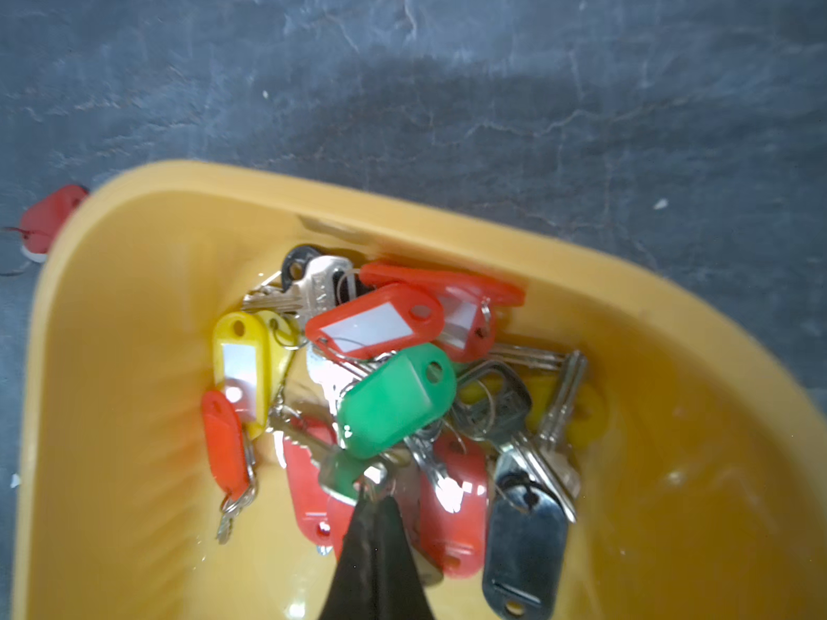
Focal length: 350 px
Length of the straight line joining the red oblong tag at 394,318 and the green-tagged key at 404,395 (centimeters)? Number only.
Answer: 2.4
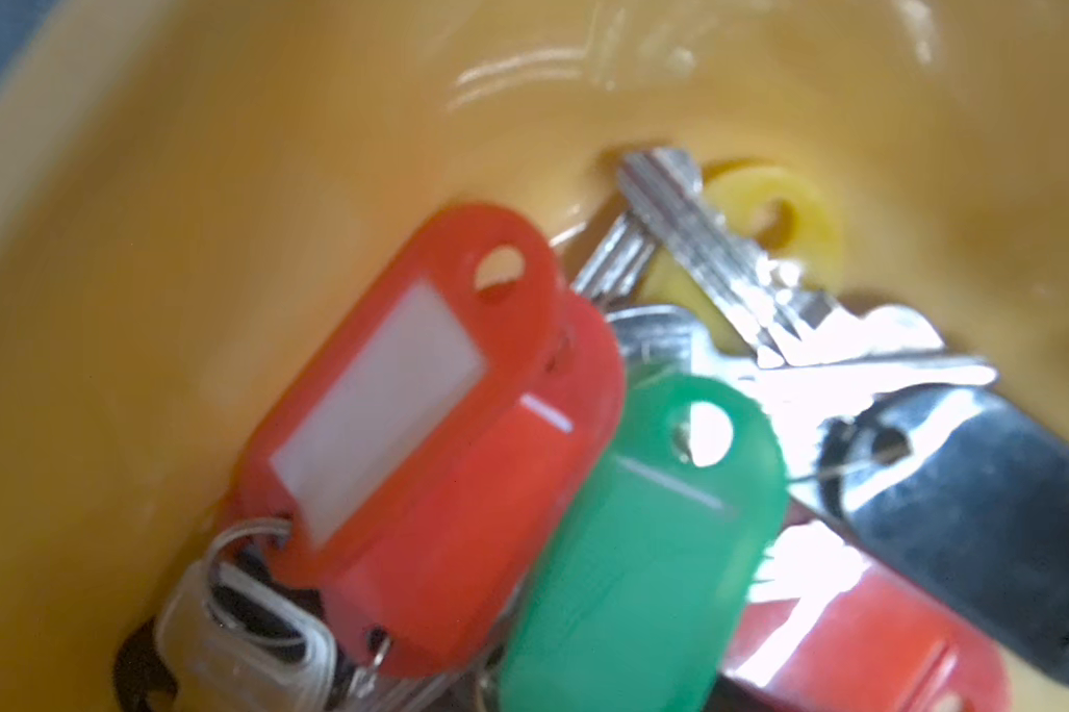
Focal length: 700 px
Length of the straight line joining the black-tagged key at 960,489 and the red-tagged key at 439,350 (centimeters)? Number only.
Answer: 6.5
